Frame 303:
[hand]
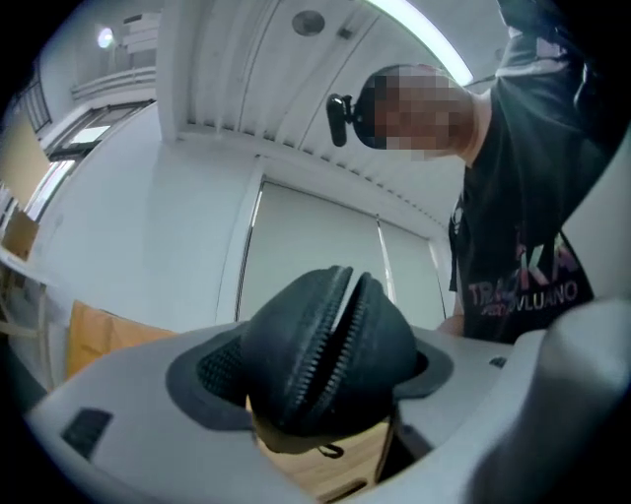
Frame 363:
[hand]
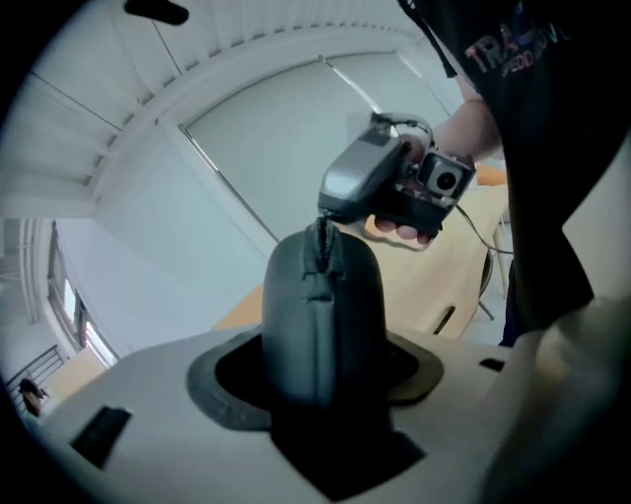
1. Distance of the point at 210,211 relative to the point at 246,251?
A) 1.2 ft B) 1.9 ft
A)
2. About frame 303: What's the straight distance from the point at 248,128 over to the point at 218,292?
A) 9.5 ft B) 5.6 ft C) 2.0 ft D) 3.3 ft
B)
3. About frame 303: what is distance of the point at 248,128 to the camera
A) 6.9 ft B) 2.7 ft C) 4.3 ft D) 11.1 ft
C)
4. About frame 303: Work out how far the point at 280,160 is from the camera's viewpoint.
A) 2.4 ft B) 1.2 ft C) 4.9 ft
C)
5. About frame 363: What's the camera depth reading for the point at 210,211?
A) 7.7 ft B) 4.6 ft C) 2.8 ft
C)
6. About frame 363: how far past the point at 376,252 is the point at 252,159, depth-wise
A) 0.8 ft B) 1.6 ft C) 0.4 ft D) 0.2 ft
A)
